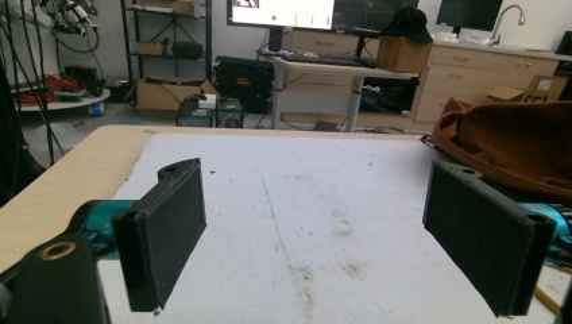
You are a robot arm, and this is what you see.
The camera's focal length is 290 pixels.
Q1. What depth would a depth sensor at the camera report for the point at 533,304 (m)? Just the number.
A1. 0.19

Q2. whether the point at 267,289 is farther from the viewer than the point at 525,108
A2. no

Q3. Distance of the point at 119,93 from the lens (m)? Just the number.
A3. 2.87

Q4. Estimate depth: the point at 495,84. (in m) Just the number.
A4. 2.92

